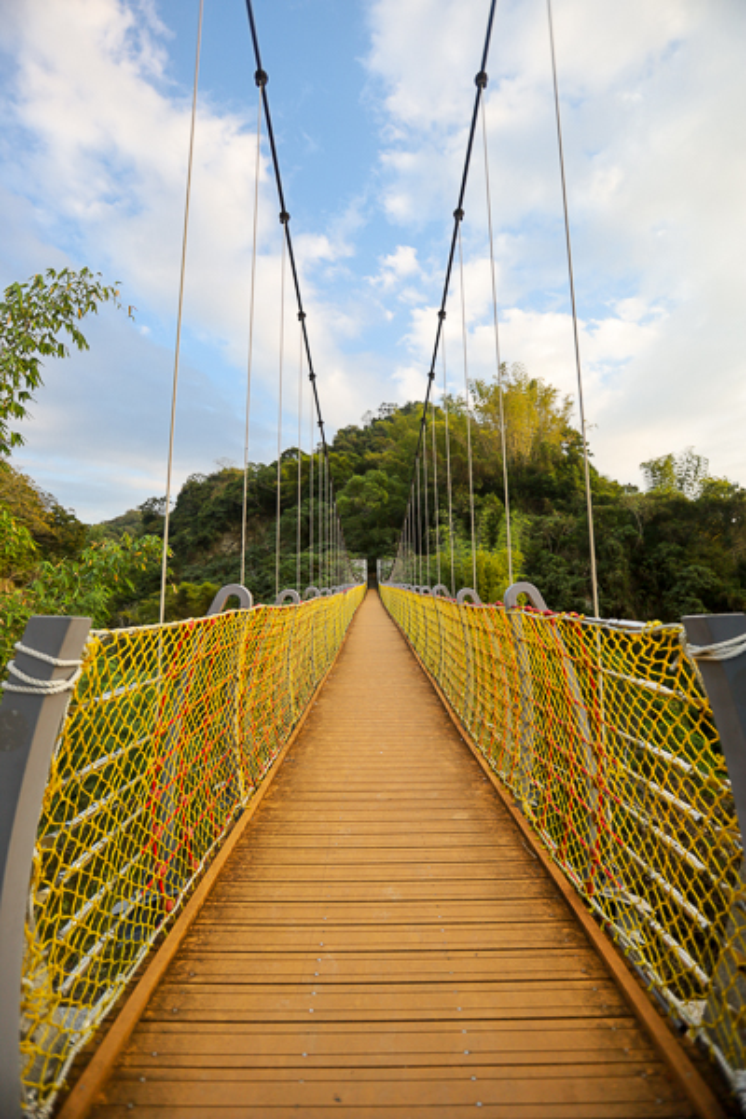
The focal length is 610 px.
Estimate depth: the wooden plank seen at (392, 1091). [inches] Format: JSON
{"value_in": 60.8}
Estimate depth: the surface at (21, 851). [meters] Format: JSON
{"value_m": 1.363}
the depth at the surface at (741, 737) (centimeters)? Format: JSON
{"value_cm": 144.6}
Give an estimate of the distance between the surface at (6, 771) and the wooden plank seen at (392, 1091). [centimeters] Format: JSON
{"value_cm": 123.8}
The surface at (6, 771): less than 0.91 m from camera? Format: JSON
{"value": false}
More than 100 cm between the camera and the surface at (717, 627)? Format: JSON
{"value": true}
